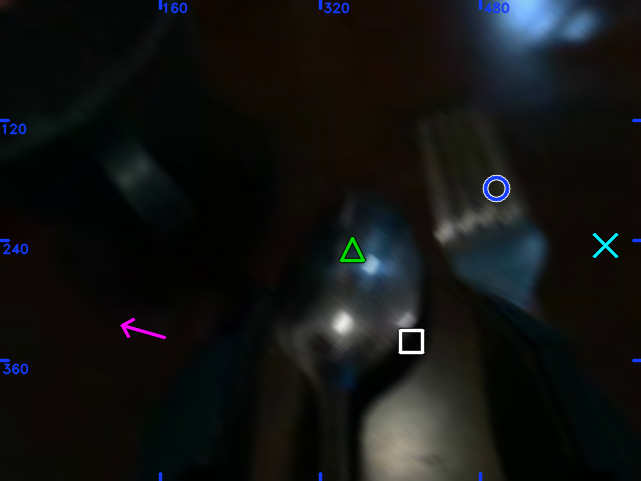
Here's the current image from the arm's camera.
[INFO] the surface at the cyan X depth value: 13.4cm.
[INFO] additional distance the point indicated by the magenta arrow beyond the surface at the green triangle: 3.7cm.
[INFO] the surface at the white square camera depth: 13.4cm.
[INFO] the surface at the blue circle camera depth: 15.1cm.
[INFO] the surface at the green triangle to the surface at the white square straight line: 3.1cm.
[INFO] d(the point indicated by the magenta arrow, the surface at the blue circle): 12.5cm.
